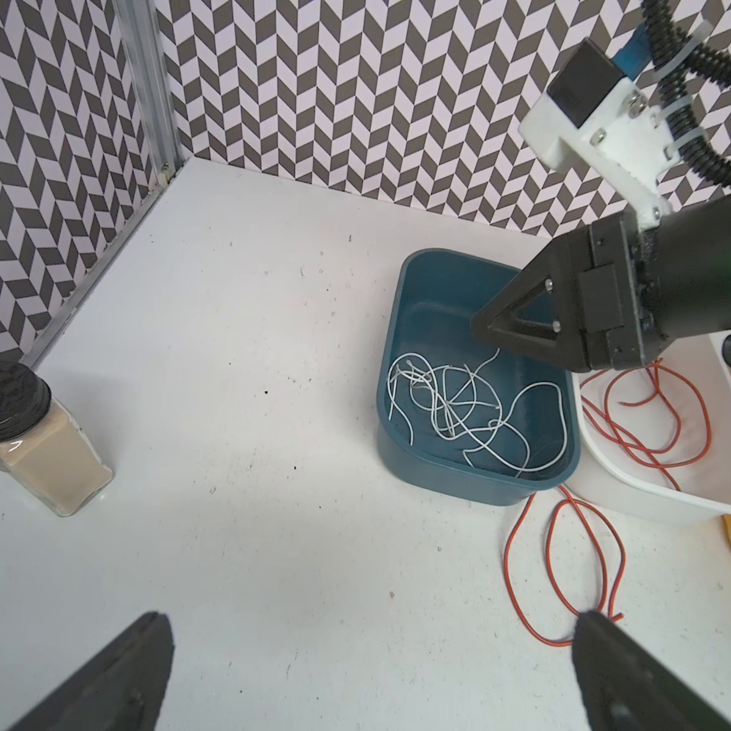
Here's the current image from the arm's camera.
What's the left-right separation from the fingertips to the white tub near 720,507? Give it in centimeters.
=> right 29.7 cm
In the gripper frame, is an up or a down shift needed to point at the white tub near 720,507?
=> down
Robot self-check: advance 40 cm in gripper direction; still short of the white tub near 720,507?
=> no
